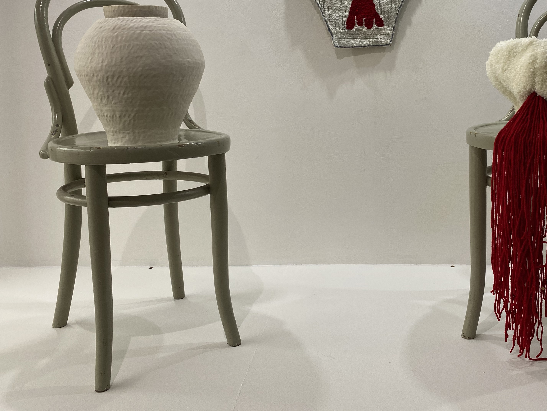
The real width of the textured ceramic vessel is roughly 28 cm.
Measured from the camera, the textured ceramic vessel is 154 cm away.
